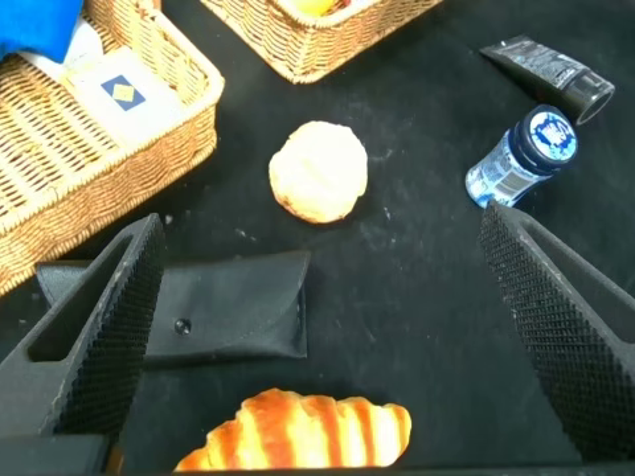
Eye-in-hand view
[request] Which one is closer to the lens, point (x=258, y=390) or point (x=488, y=103), in this image?
[A] point (x=488, y=103)
[B] point (x=258, y=390)
[reply] [B]
[request] What's the distance to point (x=364, y=87) from the camera position?
[A] 42 centimetres
[B] 179 centimetres
[C] 87 centimetres
[D] 368 centimetres
[reply] [A]
[request] Which one is more in the foreground, point (x=122, y=348) or point (x=554, y=120)?
[A] point (x=554, y=120)
[B] point (x=122, y=348)
[reply] [B]
[request] What's the distance from my viewpoint to point (x=311, y=221)?
[A] 18 centimetres
[B] 34 centimetres
[reply] [B]
[request] From this vantage point, how far off is point (x=507, y=447)?
[A] 51 centimetres
[B] 30 centimetres
[reply] [B]
